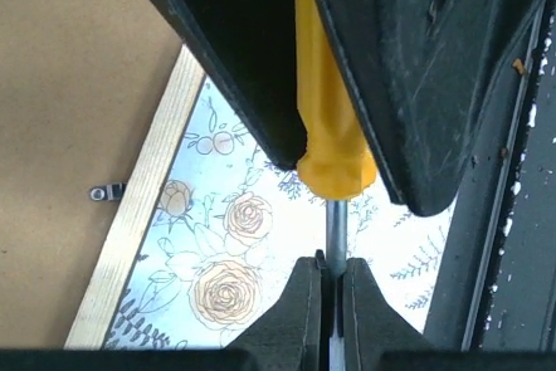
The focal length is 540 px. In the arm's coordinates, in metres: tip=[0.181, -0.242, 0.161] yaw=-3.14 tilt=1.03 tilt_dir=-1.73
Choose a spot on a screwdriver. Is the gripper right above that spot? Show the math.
Screwdriver: pixel (337, 167)
Where the gripper would land: (268, 265)
Offset right in the image: about -0.010 m (measured in the arm's xy plane; from this camera angle, the point appears right of the landing spot)
Offset up in the image: about 0.020 m
Image right, in the arm's axes = (cos(yaw), sin(yaw)) = (cos(-3.14), sin(-3.14)) = (-1.000, -0.002)
Image up, in the arm's axes = (-sin(yaw), cos(yaw)) = (0.002, -1.000)
Move = offset right * image right + offset up * image up = -0.010 * (-1.000, -0.002) + 0.020 * (0.002, -1.000) = (0.010, -0.020) m
Goal = tip + move = (0.181, -0.242) + (0.010, -0.020) = (0.191, -0.262) m
Distance to move = sqrt(0.010^2 + (-0.020)^2) = 0.022 m
Lined up (within 0.02 m)? 0.022 >= 0.02, so no
